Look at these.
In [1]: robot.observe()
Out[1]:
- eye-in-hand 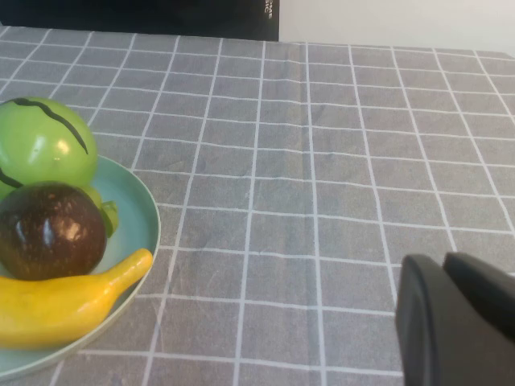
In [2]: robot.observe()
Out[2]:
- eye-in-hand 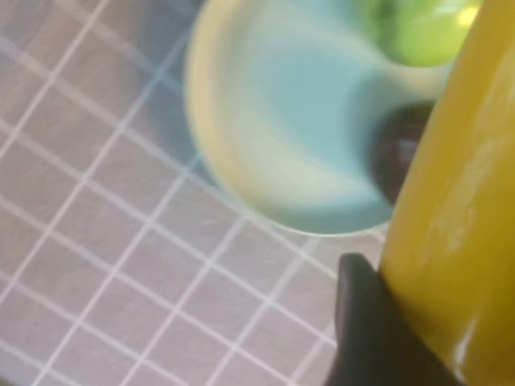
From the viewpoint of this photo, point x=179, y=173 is 12.1 inches away.
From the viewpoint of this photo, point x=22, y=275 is 11.8 inches away.
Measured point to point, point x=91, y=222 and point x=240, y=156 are 4.0 inches apart.
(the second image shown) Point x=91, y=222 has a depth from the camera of 11.9 inches.
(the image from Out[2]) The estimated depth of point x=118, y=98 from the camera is 11.7 inches.
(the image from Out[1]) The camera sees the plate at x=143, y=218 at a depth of 15.0 inches.
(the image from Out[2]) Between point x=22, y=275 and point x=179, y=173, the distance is 4.5 inches.
